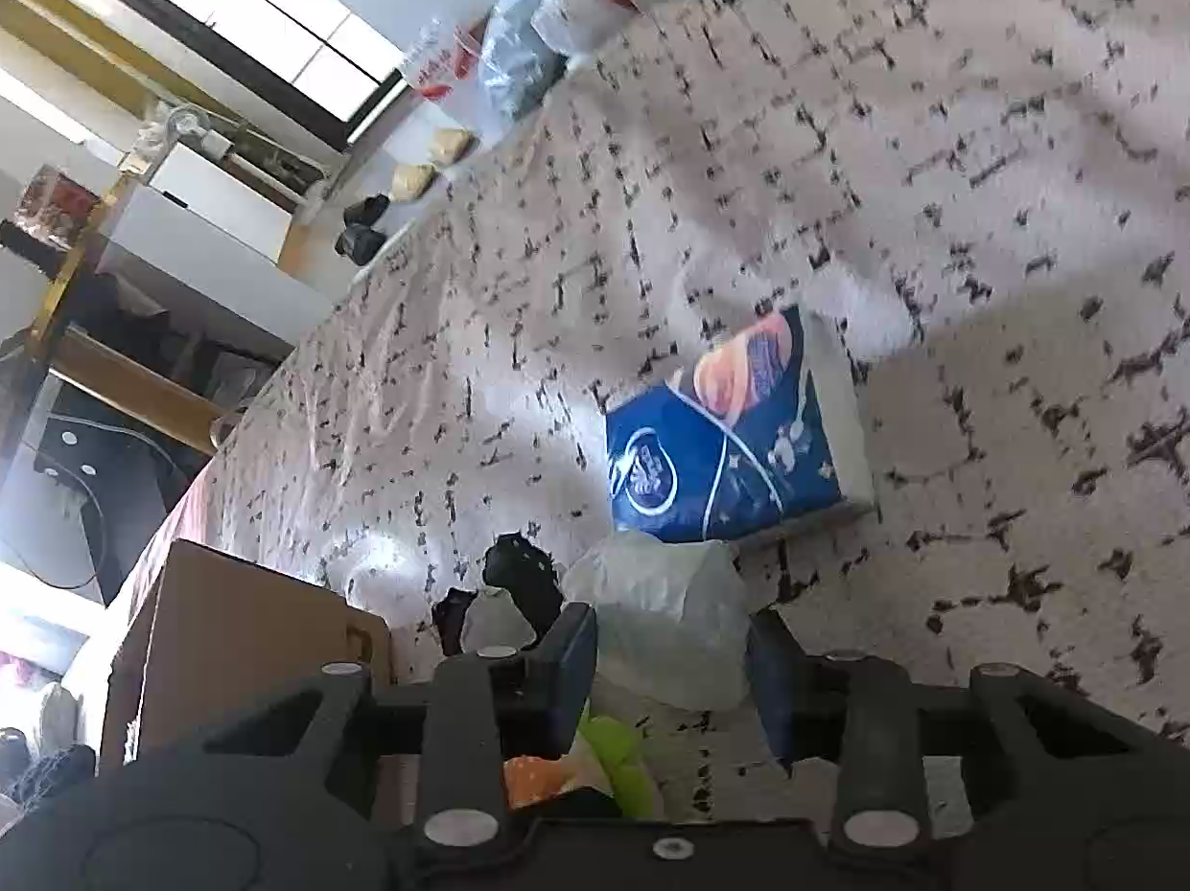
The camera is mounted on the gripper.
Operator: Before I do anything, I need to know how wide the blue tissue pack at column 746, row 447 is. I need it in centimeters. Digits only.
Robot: 5.0
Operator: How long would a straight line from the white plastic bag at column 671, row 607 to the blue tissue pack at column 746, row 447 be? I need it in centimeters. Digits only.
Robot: 5.1
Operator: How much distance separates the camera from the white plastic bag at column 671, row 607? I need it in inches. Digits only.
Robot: 5.3
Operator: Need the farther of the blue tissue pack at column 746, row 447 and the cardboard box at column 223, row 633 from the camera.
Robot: cardboard box
